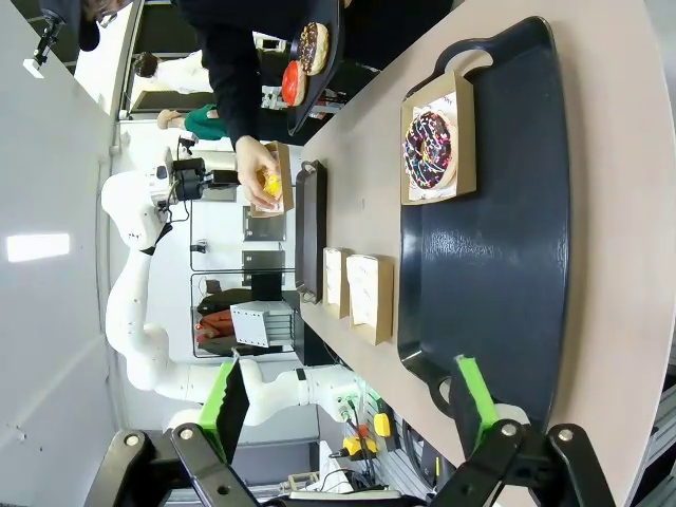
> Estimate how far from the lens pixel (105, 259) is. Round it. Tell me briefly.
The distance between the lens and pixel (105, 259) is 3.84 metres.
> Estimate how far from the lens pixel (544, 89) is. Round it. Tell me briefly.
The distance between the lens and pixel (544, 89) is 0.29 metres.
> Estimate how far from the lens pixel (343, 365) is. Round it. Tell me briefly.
The distance between the lens and pixel (343, 365) is 1.23 metres.
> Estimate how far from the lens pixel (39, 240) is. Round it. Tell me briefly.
The distance between the lens and pixel (39, 240) is 2.31 metres.
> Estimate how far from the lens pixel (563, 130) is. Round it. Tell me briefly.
The distance between the lens and pixel (563, 130) is 0.27 metres.
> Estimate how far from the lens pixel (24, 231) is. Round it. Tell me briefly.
The distance between the lens and pixel (24, 231) is 2.08 metres.
